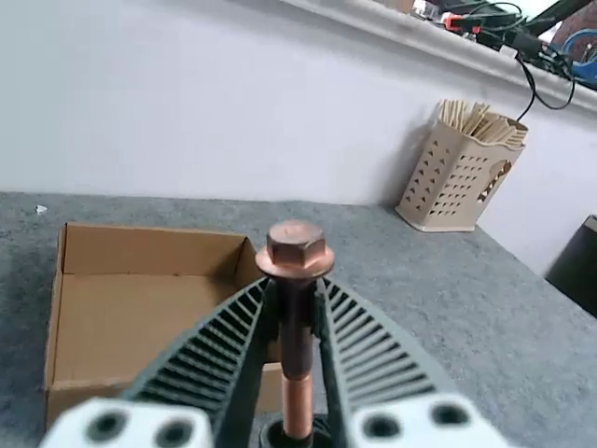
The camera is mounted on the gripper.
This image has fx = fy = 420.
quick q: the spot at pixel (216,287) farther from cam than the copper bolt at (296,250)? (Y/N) Y
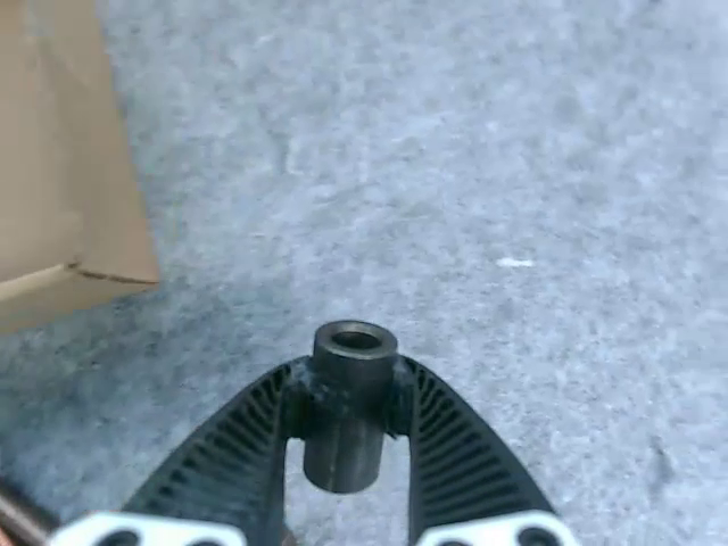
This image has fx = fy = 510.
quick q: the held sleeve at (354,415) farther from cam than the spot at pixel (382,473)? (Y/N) N
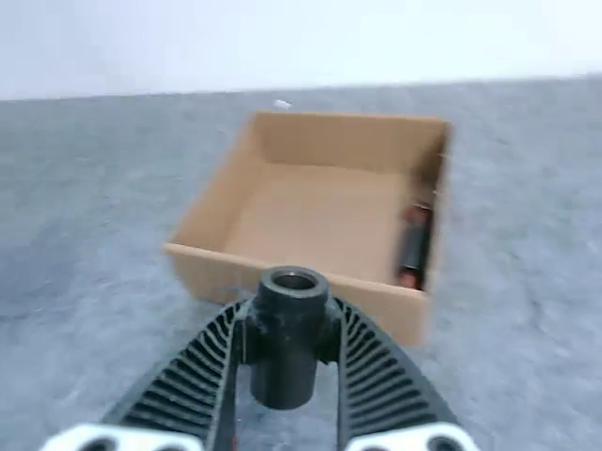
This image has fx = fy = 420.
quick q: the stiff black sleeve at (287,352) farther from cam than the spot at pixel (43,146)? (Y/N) N
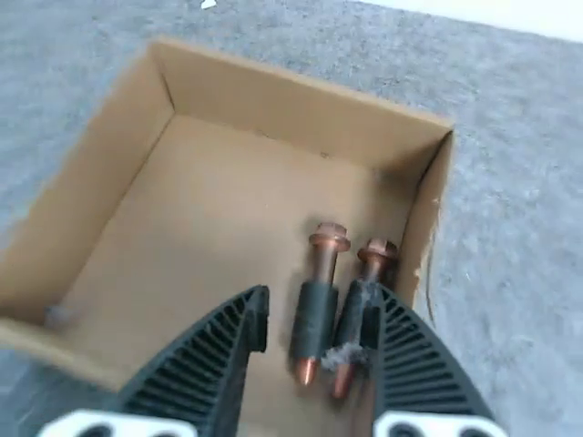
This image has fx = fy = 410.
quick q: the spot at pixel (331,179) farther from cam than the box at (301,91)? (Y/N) Y
